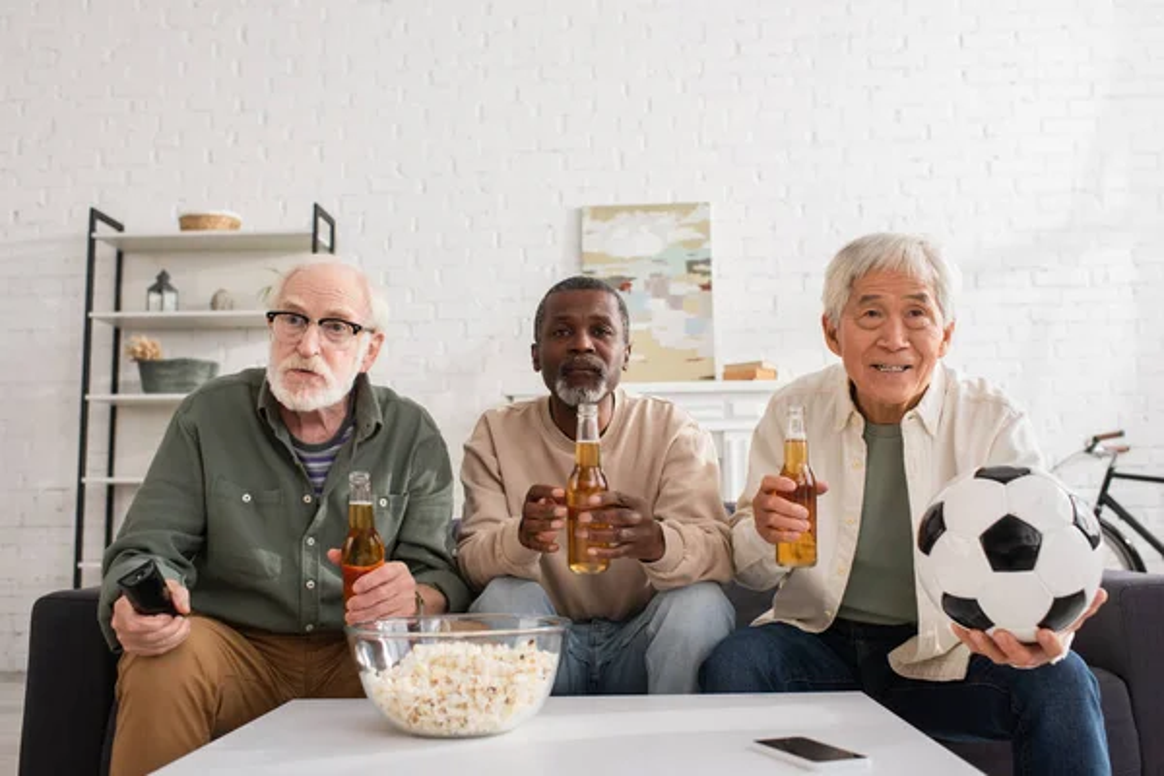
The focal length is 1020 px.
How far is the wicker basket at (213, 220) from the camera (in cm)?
440.6
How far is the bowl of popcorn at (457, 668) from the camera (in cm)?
127.1
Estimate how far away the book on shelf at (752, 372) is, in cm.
419.5
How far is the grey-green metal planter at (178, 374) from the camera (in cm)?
441.4
